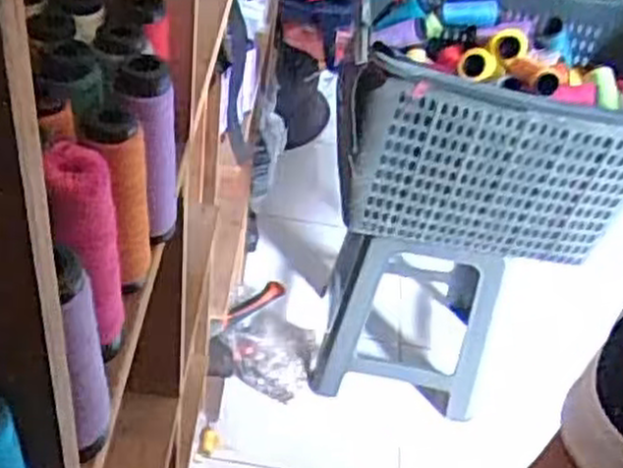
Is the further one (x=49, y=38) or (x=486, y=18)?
(x=486, y=18)

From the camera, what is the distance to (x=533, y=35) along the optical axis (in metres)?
1.430

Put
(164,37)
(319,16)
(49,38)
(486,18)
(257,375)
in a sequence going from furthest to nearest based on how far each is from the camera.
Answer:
1. (319,16)
2. (257,375)
3. (486,18)
4. (164,37)
5. (49,38)

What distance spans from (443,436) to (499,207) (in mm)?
577

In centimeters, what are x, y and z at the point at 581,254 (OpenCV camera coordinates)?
(45.0, 3.7, 135.9)

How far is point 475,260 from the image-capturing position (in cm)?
138.3

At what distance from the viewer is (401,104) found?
47.31 inches

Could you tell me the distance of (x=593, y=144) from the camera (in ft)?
3.937

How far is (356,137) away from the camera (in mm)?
1232

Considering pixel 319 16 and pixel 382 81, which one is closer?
pixel 382 81

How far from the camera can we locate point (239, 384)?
160.0 centimetres

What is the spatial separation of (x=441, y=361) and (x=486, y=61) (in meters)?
0.741

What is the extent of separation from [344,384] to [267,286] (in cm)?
28.9

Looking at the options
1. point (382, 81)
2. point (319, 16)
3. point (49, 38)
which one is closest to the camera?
point (49, 38)

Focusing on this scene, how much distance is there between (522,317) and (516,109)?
1.508 feet

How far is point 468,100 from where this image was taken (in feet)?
3.873

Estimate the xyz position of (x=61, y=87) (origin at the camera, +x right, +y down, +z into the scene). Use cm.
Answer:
(-13.9, -8.1, 43.5)

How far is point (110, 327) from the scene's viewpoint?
418 millimetres

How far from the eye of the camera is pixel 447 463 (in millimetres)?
1655

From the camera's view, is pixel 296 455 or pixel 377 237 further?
pixel 296 455

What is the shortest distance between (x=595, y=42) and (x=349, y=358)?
0.775 meters

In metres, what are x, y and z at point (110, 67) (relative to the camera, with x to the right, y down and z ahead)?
(-0.117, -0.097, 0.460)

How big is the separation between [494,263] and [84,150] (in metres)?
1.099
